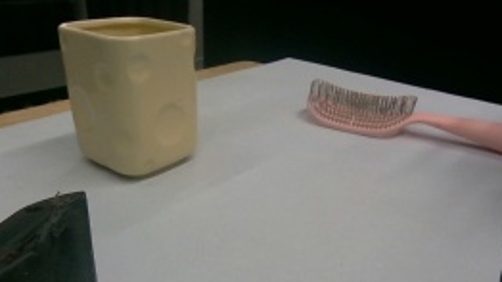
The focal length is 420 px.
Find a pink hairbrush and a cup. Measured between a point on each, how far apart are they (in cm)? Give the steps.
Pink hairbrush: at (349, 112), depth ≈ 46.5 cm
Cup: at (127, 54), depth ≈ 28.1 cm
Gap across the image ≈ 19.0 cm
Depth gap = 46.5 - 28.1 = 18.4 cm
Distance = √(gap across the image² + depth gap²) = √(19.0² + 18.4²) = 26.4 cm
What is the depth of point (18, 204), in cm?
29.7
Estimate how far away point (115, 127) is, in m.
0.309
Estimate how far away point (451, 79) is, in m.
0.872
